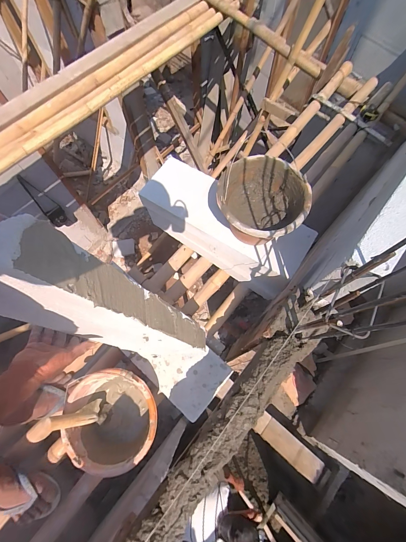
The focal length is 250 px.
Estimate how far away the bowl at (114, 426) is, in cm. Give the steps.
Edges: (108, 368), (108, 478)
Actual span ≈ 32.5 cm
Apparent span = 478 - 368 = 110 px
Depth = focal length × actual span / apparent span = 250 × 32.5 / 110 = 73.9 cm
